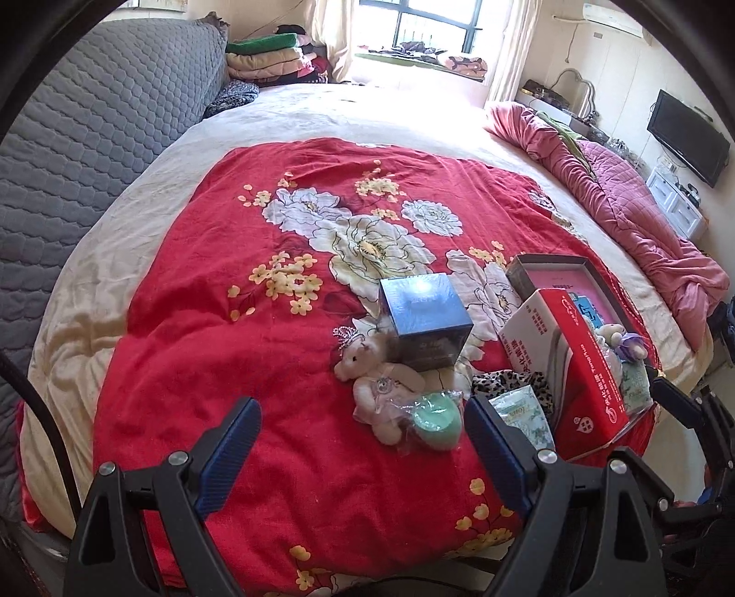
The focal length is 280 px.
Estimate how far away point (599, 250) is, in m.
0.523
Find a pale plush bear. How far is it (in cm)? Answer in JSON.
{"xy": [378, 372], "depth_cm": 25.7}
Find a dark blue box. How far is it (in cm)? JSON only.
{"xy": [425, 317], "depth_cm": 25.2}
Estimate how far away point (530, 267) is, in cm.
39.5
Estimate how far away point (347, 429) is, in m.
0.243
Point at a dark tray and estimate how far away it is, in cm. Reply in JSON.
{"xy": [542, 264], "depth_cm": 40.3}
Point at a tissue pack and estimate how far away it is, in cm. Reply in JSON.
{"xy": [524, 416], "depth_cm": 22.3}
